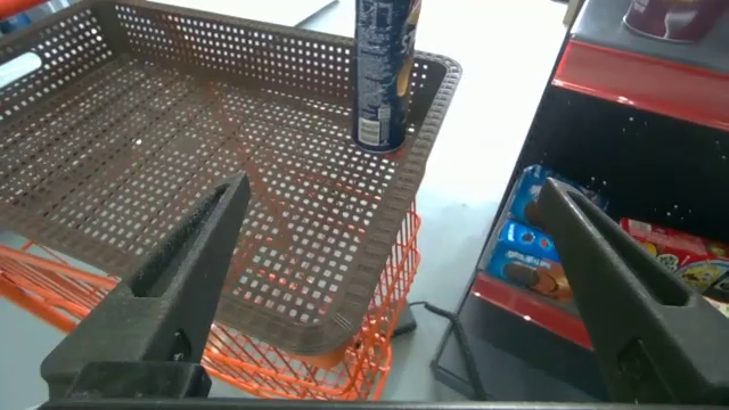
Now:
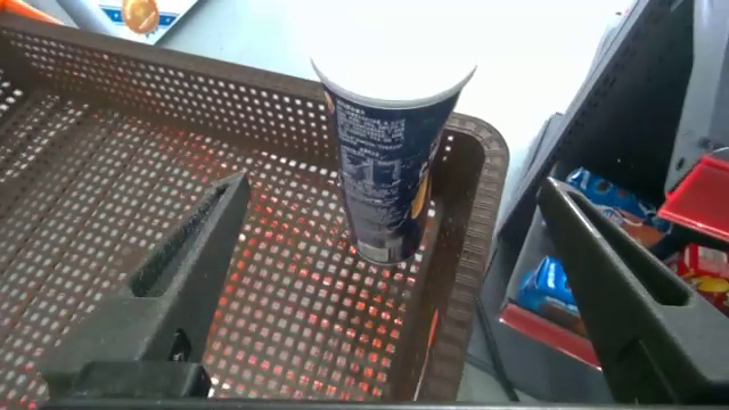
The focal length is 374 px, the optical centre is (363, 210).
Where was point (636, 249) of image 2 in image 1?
on the gripper
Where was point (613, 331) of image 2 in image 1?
on the gripper
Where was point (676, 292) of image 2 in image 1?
on the gripper
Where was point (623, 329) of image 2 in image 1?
on the gripper
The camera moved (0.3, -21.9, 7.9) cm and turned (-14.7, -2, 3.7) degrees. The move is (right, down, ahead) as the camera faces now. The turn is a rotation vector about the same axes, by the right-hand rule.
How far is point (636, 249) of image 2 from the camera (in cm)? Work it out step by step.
In image 1: it moves with the camera, so can't triangulate
Estimated depth ≈ 9.2 cm
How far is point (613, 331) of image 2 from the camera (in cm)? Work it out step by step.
In image 1: it moves with the camera, so can't triangulate
Estimated depth ≈ 9.0 cm
